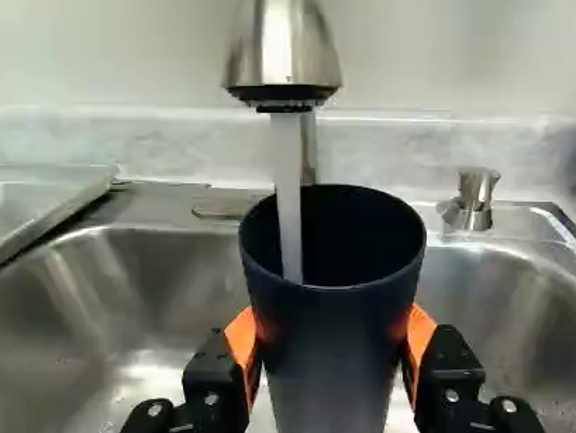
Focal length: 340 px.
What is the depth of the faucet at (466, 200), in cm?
35.1
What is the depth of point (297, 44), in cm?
13.2
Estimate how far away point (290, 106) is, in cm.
13.4
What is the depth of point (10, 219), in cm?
39.5
